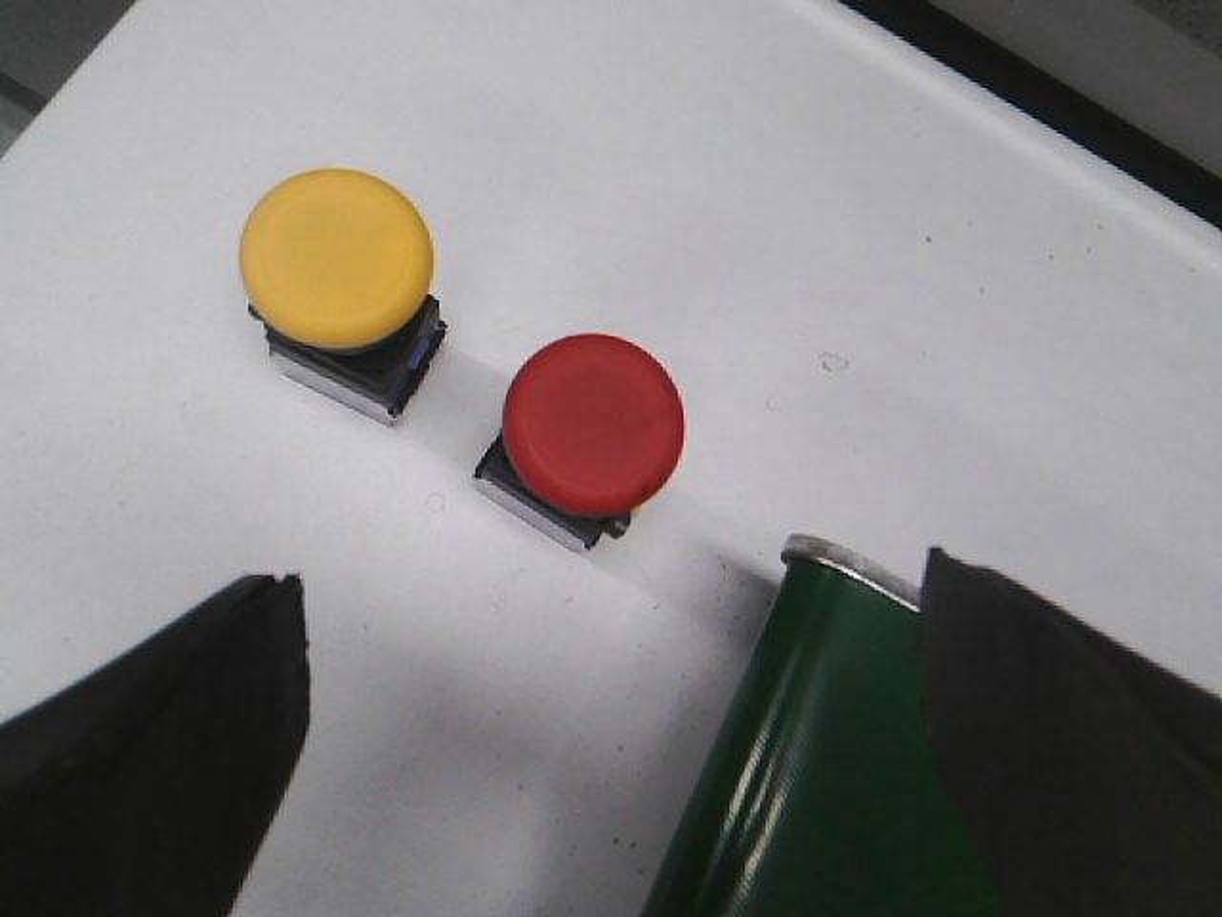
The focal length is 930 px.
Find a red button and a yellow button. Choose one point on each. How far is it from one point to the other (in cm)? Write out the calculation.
Red button: at (592, 428), depth ≈ 19.2 cm
Yellow button: at (337, 249), depth ≈ 19.2 cm
Offset across the image ≈ 6.4 cm
Depth offset = 19.2 - 19.2 = 0.0 cm
Straight-line distance = sqrt(offset across the image^2 + depth offset^2) = sqrt(6.4^2 + 0.0^2) = 6.4 cm
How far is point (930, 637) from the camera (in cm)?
11.3
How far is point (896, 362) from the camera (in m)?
0.292
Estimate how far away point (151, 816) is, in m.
0.077
